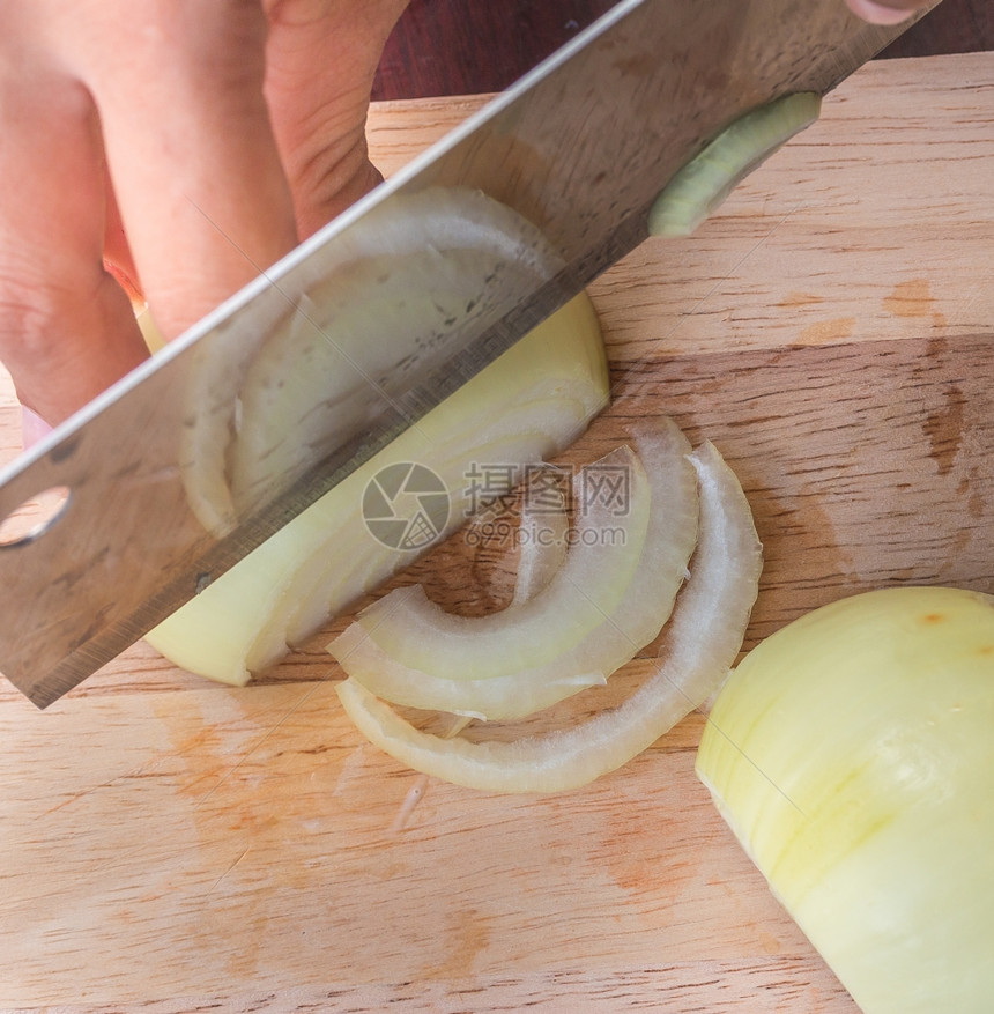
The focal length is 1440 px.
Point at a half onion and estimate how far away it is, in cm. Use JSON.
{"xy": [438, 441], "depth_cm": 21.2}
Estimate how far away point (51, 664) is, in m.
0.193
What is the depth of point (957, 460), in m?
0.220
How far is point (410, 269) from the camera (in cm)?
18.3
